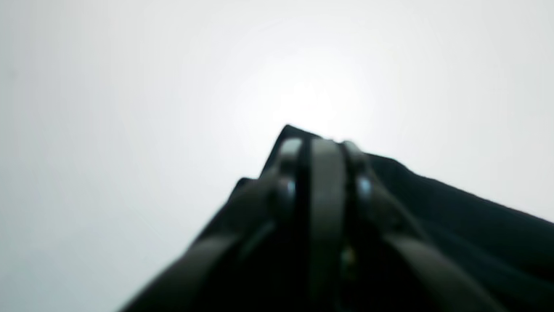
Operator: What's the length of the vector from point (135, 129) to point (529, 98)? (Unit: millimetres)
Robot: 194 millimetres
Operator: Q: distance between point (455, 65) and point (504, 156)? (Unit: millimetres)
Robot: 53 millimetres
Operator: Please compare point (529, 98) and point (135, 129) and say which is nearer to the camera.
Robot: point (135, 129)
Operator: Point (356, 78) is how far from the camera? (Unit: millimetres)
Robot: 190 millimetres
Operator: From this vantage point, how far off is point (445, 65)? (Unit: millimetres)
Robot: 199 millimetres
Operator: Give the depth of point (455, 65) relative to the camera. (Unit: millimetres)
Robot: 200 millimetres
